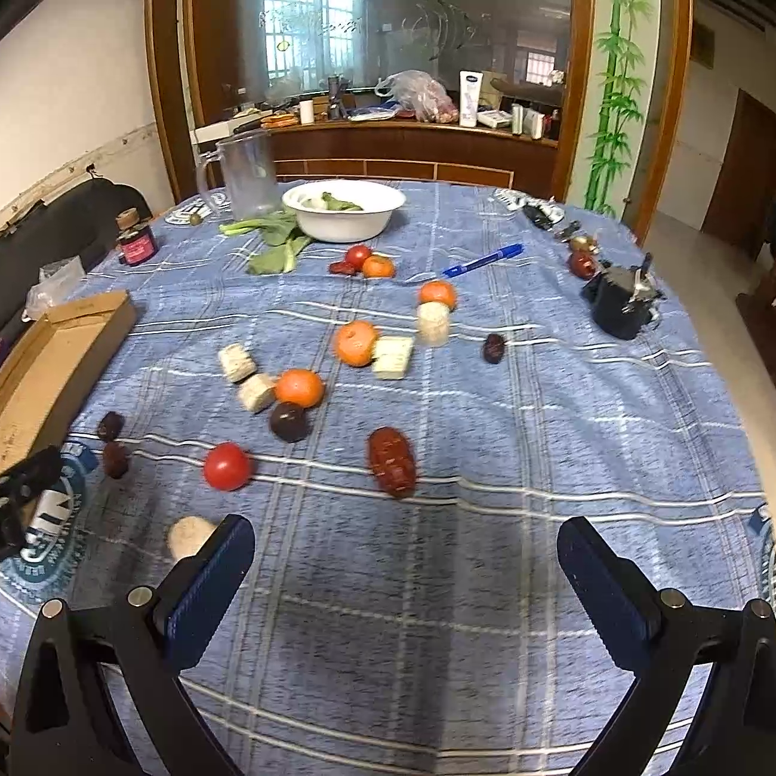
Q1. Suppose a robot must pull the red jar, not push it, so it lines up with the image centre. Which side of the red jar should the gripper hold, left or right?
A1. right

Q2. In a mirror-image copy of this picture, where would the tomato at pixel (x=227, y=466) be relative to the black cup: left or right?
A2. right

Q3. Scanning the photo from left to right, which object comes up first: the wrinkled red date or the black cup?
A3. the wrinkled red date

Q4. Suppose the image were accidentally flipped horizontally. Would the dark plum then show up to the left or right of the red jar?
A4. left

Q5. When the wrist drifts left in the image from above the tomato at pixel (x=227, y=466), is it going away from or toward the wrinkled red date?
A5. away from

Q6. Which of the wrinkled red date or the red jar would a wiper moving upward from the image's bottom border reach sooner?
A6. the wrinkled red date

